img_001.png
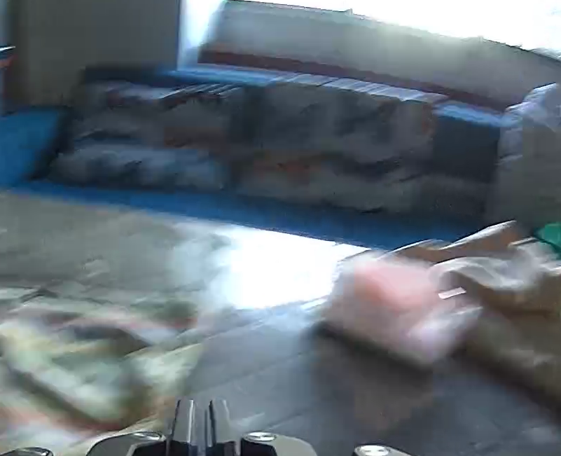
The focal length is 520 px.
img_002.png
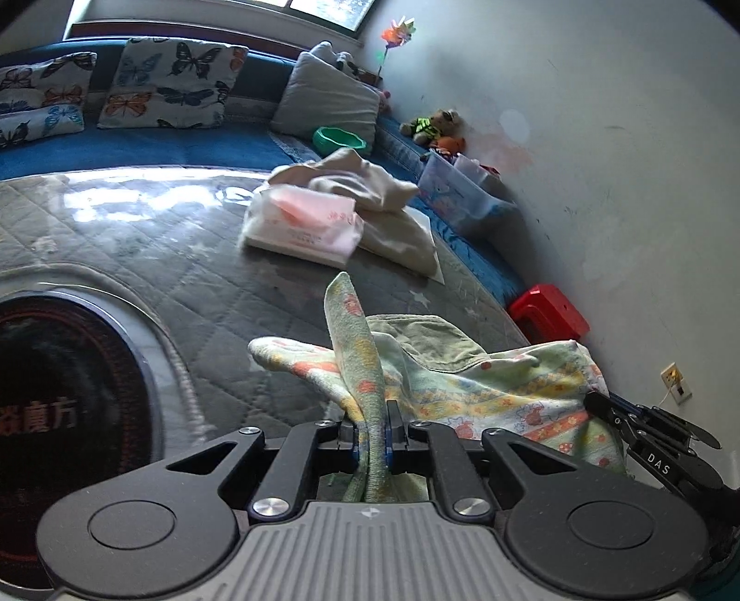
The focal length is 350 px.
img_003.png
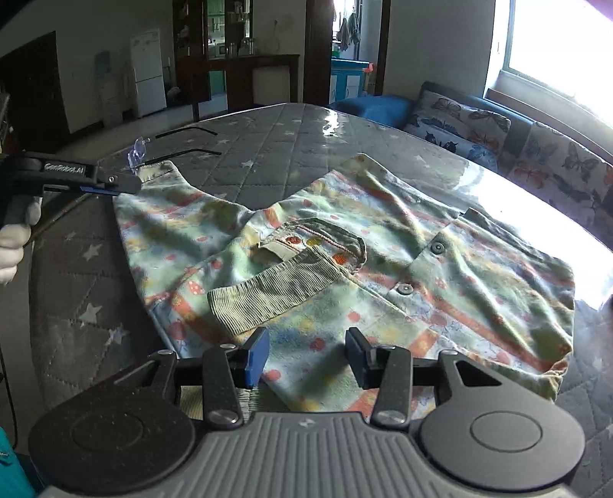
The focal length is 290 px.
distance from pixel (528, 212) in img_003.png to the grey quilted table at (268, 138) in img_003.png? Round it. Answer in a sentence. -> The distance is about 0.5 meters.
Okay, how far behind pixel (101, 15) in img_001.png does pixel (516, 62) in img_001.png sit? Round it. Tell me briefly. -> Looks like 0.5 meters.
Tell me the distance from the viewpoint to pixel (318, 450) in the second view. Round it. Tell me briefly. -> 0.1 meters from the camera.
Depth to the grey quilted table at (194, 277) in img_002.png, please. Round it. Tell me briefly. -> Roughly 0.3 meters from the viewpoint.
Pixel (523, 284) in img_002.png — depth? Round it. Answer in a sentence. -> Its depth is about 1.5 meters.
